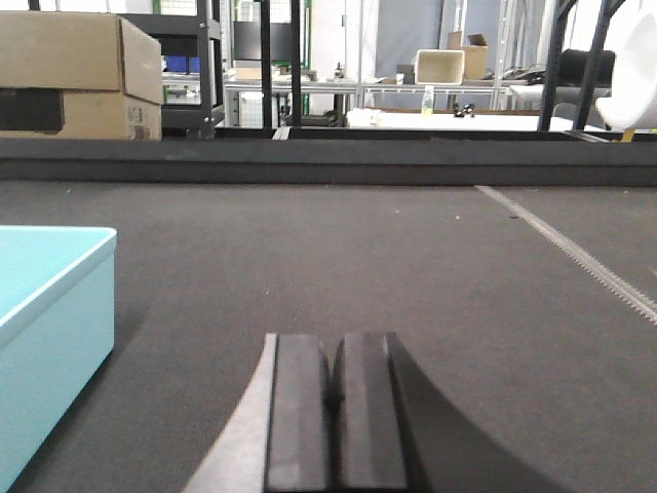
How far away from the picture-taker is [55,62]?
0.915 m

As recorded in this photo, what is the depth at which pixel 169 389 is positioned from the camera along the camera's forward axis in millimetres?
379

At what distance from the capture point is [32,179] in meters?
0.958

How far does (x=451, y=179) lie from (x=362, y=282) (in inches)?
19.97

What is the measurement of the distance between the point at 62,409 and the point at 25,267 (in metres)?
0.133

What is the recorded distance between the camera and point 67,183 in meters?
0.945

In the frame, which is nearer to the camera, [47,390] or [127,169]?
[47,390]

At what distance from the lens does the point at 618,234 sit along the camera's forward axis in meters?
0.737

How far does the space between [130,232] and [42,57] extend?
1.452ft

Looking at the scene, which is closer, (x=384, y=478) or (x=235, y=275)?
(x=384, y=478)

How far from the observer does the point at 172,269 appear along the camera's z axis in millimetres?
588

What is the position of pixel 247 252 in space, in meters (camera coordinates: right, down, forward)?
(-0.101, 0.029, 0.644)

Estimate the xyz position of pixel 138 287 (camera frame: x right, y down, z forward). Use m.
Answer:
(-0.202, 0.061, 0.543)

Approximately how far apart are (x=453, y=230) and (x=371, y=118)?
1683 mm

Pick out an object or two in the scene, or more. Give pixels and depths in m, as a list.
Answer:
- bin [46, 329]: 0.316 m

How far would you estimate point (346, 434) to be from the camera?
3.22 inches

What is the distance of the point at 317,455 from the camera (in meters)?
0.078

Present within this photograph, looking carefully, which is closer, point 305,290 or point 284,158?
point 305,290
